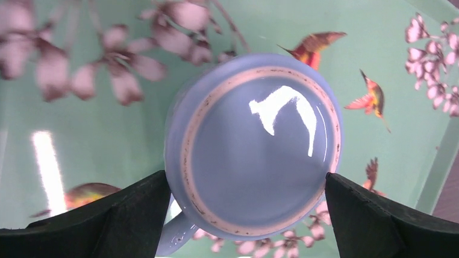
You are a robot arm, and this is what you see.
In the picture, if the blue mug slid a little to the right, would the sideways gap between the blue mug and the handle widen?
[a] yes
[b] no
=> a
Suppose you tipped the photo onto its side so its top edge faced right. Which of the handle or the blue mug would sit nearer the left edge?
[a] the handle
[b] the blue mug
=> a
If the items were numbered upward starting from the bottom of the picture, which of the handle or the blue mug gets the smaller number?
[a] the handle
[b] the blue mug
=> a
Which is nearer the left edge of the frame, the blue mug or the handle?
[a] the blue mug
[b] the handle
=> b
